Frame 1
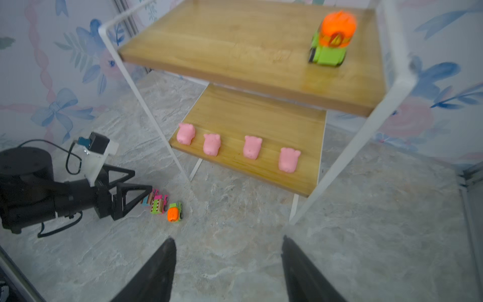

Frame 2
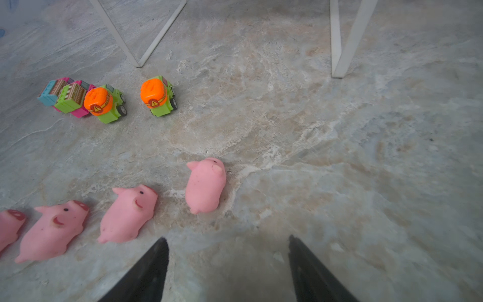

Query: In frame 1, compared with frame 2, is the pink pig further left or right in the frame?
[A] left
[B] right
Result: B
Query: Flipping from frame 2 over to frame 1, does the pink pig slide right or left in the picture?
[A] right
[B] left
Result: A
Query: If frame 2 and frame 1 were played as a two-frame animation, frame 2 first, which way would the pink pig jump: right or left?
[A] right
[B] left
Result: A
